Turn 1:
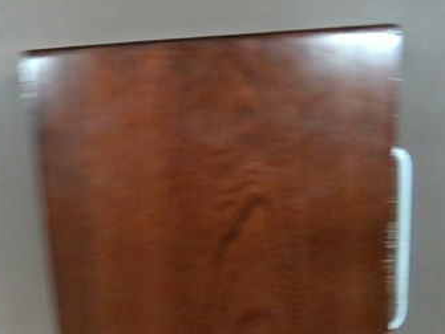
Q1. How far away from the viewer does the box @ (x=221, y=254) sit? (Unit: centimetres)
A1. 38.2cm

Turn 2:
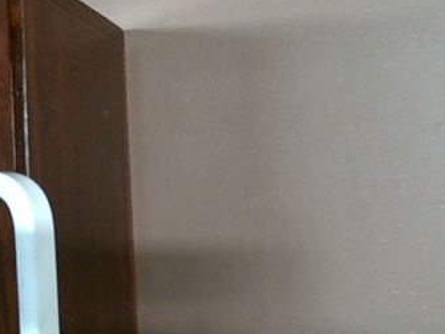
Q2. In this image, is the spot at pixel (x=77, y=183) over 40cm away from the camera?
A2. no

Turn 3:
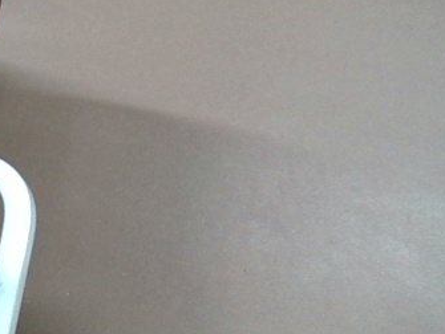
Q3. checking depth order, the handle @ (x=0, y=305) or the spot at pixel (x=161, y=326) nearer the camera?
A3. the handle @ (x=0, y=305)

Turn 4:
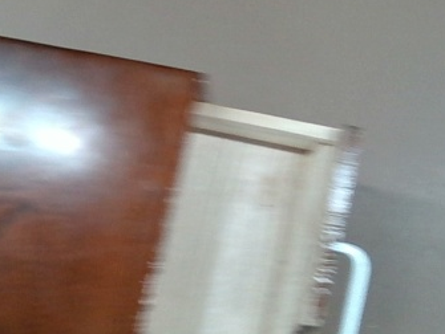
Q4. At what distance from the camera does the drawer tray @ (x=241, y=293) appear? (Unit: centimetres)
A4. 41.7cm

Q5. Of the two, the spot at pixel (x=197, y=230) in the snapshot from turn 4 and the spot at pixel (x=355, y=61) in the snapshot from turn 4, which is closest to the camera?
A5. the spot at pixel (x=197, y=230) in the snapshot from turn 4

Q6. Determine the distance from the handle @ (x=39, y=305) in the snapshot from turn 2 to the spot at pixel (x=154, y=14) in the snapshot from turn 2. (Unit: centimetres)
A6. 21.0cm

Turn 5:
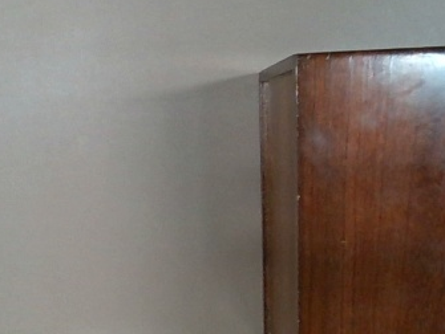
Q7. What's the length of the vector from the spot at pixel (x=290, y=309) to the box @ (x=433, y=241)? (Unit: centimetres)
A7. 13.3cm

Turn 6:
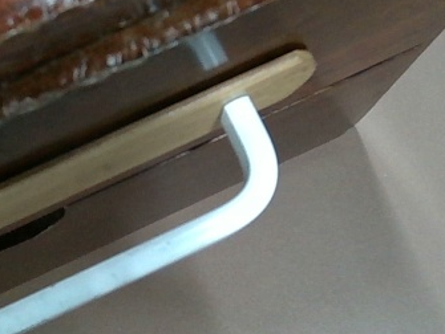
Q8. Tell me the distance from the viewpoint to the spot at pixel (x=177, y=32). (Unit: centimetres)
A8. 9.8cm

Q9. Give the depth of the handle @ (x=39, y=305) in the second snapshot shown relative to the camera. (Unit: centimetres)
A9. 15.1cm

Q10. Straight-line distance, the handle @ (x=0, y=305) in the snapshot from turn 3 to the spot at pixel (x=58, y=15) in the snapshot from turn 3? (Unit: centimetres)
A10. 22.0cm

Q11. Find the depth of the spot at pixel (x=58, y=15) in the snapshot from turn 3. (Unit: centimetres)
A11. 30.1cm

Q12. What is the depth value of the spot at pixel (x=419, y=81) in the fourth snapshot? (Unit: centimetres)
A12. 56.3cm

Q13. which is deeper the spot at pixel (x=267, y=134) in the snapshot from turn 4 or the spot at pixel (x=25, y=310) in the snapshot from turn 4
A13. the spot at pixel (x=267, y=134) in the snapshot from turn 4

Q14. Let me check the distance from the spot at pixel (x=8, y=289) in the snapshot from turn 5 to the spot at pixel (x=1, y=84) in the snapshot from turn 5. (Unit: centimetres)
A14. 26.2cm

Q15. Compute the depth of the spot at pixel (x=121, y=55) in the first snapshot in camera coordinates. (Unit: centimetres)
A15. 35.2cm

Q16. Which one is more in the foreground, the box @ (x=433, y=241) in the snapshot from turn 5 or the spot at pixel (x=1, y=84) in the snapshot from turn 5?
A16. the box @ (x=433, y=241) in the snapshot from turn 5

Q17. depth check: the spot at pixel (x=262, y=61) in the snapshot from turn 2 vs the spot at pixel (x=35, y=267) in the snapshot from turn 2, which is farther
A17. the spot at pixel (x=262, y=61) in the snapshot from turn 2

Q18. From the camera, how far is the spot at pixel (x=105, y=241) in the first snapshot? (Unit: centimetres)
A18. 37.1cm

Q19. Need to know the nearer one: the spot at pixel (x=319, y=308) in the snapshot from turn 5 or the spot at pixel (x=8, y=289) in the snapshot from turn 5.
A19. the spot at pixel (x=319, y=308) in the snapshot from turn 5

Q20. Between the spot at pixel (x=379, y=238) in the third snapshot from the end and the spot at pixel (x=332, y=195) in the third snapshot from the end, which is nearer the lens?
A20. the spot at pixel (x=332, y=195) in the third snapshot from the end

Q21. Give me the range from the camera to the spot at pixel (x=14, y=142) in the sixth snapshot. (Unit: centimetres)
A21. 10.4cm

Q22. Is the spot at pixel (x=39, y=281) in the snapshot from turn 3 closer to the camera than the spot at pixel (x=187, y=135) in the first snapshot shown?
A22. yes

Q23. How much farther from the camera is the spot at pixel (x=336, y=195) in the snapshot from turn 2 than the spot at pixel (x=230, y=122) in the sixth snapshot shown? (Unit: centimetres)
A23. 14.8cm

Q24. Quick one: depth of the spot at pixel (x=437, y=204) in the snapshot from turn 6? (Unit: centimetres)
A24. 29.5cm

